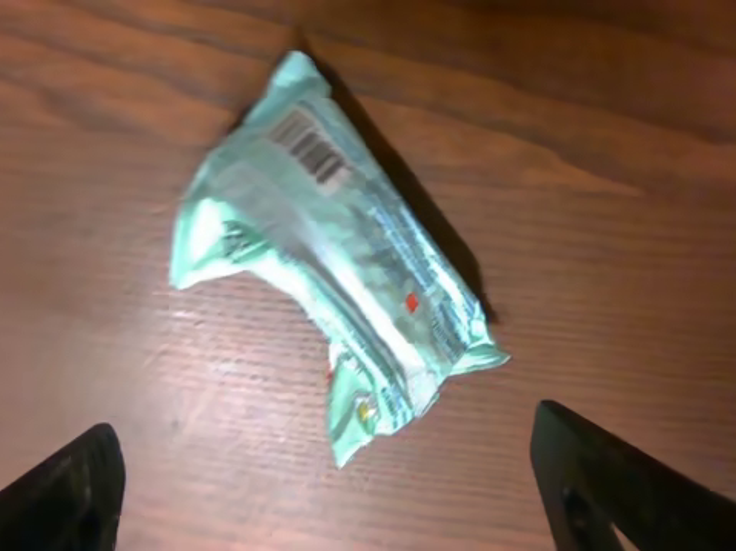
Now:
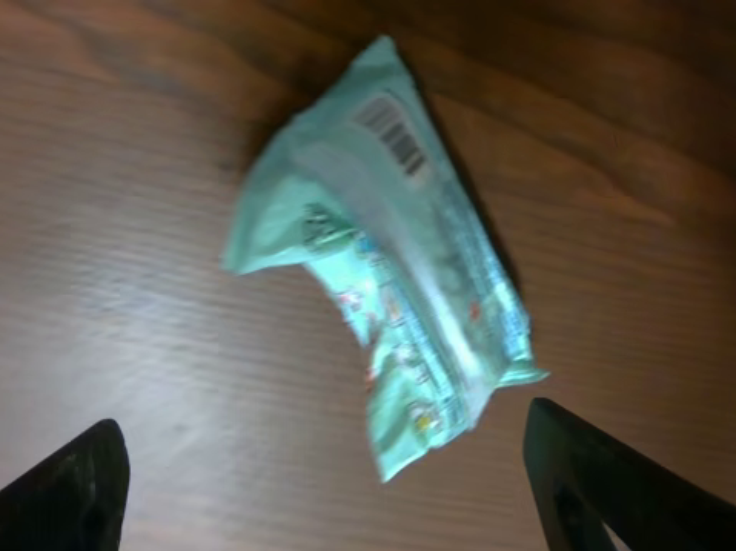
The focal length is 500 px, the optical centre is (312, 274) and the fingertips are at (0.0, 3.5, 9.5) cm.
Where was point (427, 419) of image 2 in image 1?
[366, 409]
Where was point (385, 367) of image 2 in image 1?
[337, 361]
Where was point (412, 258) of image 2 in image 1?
[329, 261]
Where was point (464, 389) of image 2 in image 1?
[401, 379]
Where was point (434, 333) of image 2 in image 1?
[365, 328]
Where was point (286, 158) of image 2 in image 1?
[206, 181]
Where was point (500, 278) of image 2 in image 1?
[442, 268]
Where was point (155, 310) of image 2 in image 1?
[140, 321]
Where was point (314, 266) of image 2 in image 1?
[258, 272]
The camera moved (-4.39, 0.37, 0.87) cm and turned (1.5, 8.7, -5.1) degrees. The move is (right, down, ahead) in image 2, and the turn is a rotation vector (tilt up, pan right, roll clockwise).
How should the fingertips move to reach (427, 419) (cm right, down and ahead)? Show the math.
In image 1: (366, 409)
Lens distortion: small
With the camera's turn undone = (366, 409) rotated by (-1.5, -8.7, 5.1) degrees = (277, 424)
Shift in x = 277 − 427 = -150 px
Pixels from centre = 277 − 312 = -35 px
Depth = (focal length × move right − pixels from centre × move ahead) ÷ shift = (500 × (-4.39) − (-35) × 0.87) ÷ (-150) = (-2195 − (-30.45)) ÷ (-150) = -2164.55 ÷ (-150) = 14.4 cm
Right of the camera = (x − centre x) × depth ÷ focal length = (427 − 312) × 14.4 ÷ 500 = 3.3 cm
Down from the camera = (y − centre y) × depth ÷ focal length = (419 − 274) × 14.4 ÷ 500 = 4.2 cm
From the fingertips = (right, down, depth) − fingertips = (3.3, 4.2, 14.4) − (0.0, 3.5, 9.5) = (3.3, 0.7, 4.9) cm
Between the fingers? no
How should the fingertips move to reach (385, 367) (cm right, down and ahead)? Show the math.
In image 1: (337, 361)
Lens distortion: small
With the camera's turn undone = (337, 361) rotated by (-1.5, -8.7, 5.1) degrees = (252, 374)
Shift in x = 252 − 385 = -133 px
Pixels from centre = 252 − 312 = -60 px
Depth = (focal length × move right − pixels from centre × move ahead) ÷ shift = (500 × (-4.39) − (-60) × 0.87) ÷ (-133) = (-2195 − (-52.2)) ÷ (-133) = -2142.8 ÷ (-133) = 16.1 cm
Right of the camera = (x − centre x) × depth ÷ focal length = (385 − 312) × 16.1 ÷ 500 = 2.4 cm
Down from the camera = (y − centre y) × depth ÷ focal length = (367 − 274) × 16.1 ÷ 500 = 3.0 cm
From the fingertips = (right, down, depth) − fingertips = (2.4, 3.0, 16.1) − (0.0, 3.5, 9.5) = (2.4, -0.5, 6.6) cm
Between the fingers? no
